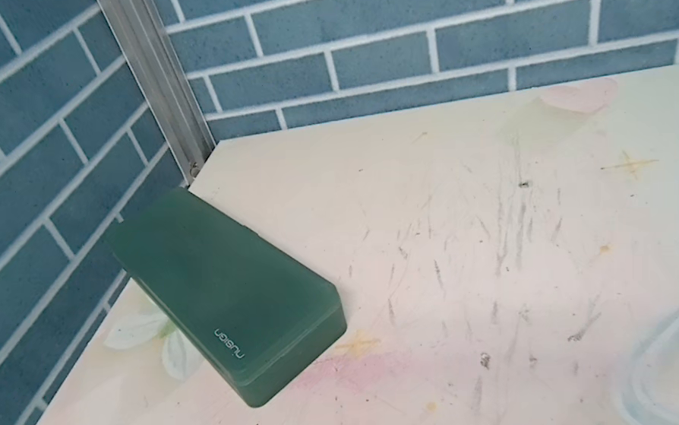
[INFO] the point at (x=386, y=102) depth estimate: 48.6 cm
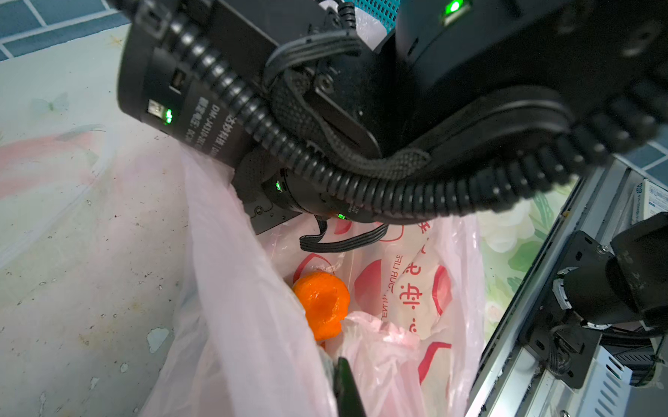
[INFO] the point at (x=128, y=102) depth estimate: 9.8 cm
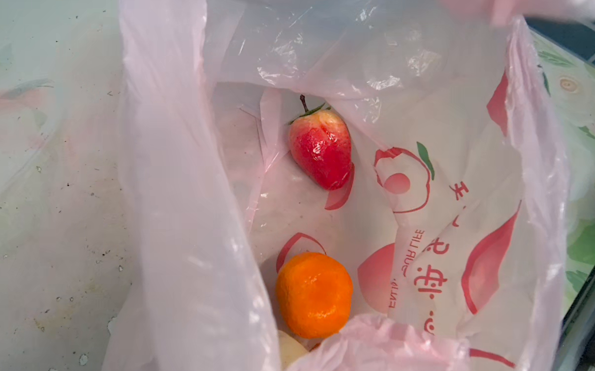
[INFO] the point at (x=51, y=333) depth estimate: 24.2 cm
